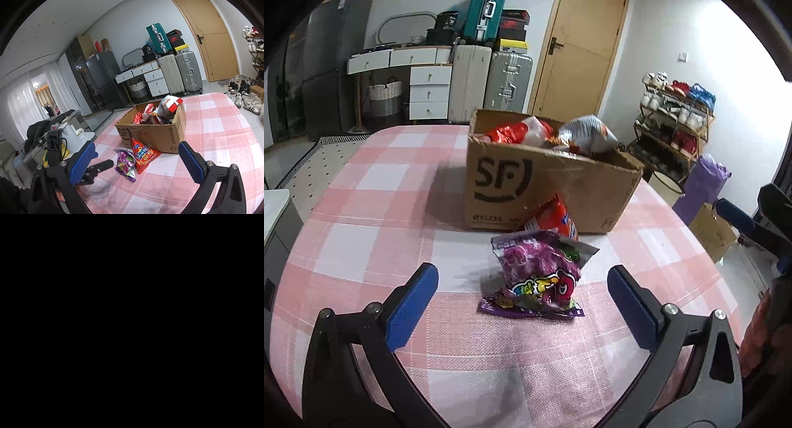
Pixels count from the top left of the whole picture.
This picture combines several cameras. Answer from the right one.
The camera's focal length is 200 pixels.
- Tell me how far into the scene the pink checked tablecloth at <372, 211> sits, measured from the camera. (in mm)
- Somewhere near 226 mm.
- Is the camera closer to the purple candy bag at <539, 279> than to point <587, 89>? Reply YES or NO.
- YES
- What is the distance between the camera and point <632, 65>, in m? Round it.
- Roughly 1.78 m.
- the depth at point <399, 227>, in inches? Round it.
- The camera is 9 in from point <399, 227>.
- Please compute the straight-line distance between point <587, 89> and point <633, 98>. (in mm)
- It comes to 606 mm.
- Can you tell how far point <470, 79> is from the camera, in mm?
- 1457 mm or so.
